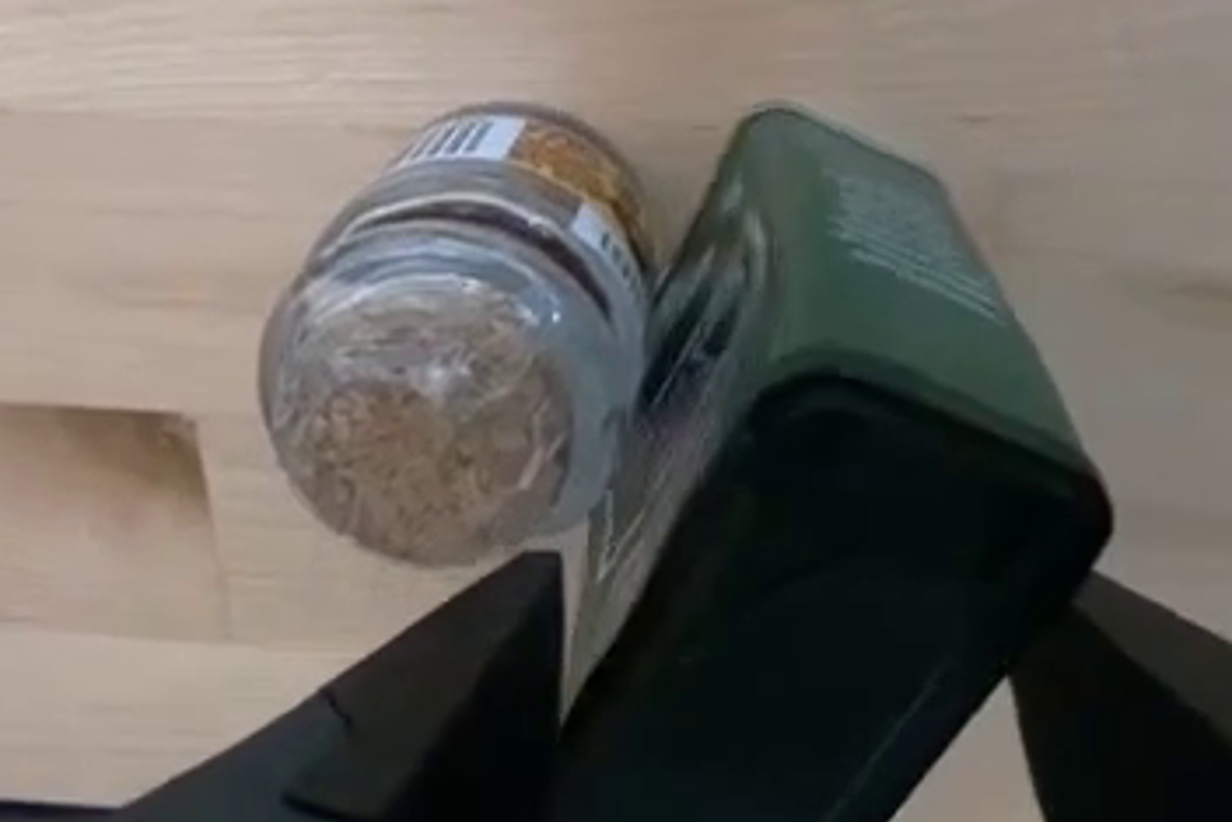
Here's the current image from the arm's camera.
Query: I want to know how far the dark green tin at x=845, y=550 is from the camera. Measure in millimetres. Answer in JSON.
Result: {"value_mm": 89}
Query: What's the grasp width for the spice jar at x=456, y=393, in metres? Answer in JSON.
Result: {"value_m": 0.036}
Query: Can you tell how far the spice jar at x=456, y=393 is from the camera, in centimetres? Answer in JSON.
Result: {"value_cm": 10.9}
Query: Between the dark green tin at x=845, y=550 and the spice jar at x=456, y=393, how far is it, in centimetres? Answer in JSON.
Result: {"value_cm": 4.1}
